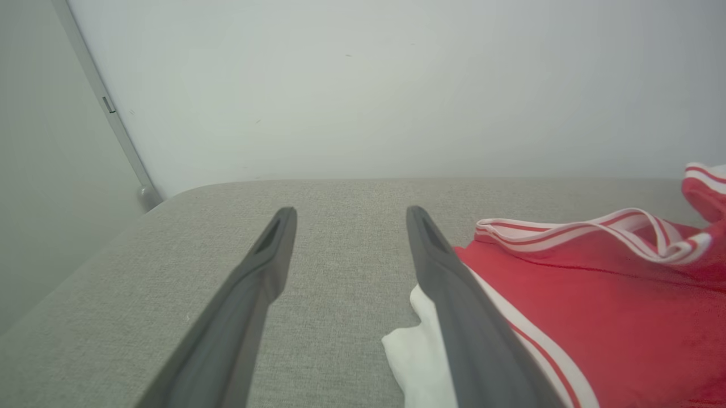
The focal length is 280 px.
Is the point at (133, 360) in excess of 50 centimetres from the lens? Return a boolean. false
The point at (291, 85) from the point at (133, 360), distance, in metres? 0.500 metres
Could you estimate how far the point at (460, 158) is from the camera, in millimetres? 594 millimetres
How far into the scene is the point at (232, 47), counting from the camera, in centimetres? 53.2 centimetres
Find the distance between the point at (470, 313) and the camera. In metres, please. 0.065 metres
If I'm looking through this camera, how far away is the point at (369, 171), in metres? 0.634 metres
